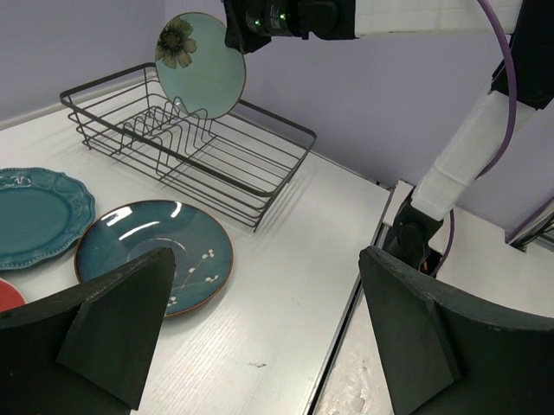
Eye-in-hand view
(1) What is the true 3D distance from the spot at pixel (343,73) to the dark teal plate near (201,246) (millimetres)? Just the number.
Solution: 511
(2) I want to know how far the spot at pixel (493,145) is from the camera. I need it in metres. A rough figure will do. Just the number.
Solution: 0.42
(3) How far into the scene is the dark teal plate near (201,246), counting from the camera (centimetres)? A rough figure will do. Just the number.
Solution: 53
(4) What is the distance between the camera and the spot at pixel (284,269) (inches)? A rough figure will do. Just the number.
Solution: 22
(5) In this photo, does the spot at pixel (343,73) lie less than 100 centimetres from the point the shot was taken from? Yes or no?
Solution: yes
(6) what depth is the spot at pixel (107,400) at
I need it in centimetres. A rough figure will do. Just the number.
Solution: 9
